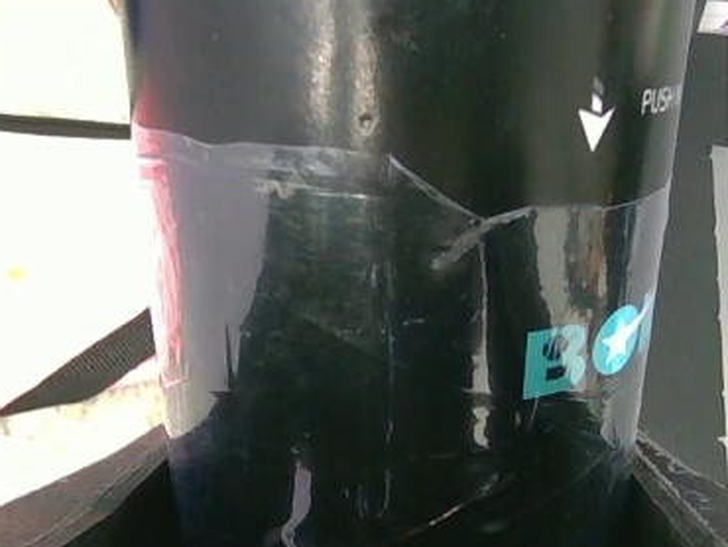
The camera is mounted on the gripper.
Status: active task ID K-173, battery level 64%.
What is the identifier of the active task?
K-173

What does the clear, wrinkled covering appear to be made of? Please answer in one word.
Plastic

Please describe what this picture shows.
The picture shows a close view of a glossy black cylindrical object with a clear, wrinkled film around it, a white arrow and partly visible lettering, set against a bright area on the left and a dark surface on the right.

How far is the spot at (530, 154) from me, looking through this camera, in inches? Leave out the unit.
2.7

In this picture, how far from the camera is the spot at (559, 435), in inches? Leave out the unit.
3.2

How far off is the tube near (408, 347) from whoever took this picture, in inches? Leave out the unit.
2.9

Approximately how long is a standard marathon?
A standard marathon is approximately 42.2 kilometres long.

